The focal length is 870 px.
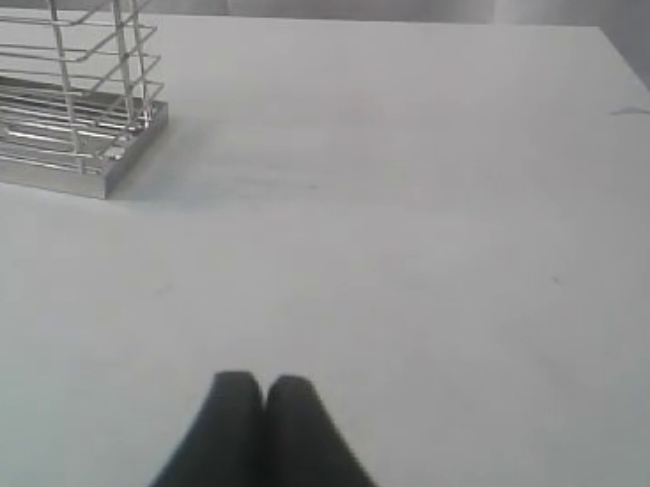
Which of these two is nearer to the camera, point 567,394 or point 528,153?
point 567,394

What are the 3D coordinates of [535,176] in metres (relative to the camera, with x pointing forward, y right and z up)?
(0.473, 0.111, 0.036)

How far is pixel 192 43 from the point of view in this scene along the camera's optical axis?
612 millimetres

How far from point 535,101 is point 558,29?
0.14 metres

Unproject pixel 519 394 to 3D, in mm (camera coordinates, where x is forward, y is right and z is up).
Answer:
(336, 72, -56)

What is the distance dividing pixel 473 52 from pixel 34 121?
30.4 cm

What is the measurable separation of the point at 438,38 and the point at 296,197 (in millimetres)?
248

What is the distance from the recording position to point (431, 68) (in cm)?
58.9

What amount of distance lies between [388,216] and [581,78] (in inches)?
8.86

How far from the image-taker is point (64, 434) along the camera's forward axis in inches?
12.13

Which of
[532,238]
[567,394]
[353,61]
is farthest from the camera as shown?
[353,61]

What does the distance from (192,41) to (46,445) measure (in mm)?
375

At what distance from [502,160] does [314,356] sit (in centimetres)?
19.4

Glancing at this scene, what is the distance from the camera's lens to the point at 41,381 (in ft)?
1.08

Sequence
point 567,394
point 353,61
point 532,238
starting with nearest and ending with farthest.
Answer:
point 567,394, point 532,238, point 353,61

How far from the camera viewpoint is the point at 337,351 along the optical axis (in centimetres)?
35.0

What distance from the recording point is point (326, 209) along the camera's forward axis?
1.434 feet

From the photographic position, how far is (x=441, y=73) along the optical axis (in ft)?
1.92

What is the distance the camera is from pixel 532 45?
63.0cm

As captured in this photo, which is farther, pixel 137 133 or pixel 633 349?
pixel 137 133

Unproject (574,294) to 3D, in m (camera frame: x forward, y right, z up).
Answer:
(0.389, 0.107, -0.022)

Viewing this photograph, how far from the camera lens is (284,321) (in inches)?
14.32

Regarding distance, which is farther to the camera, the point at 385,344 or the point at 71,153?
the point at 71,153
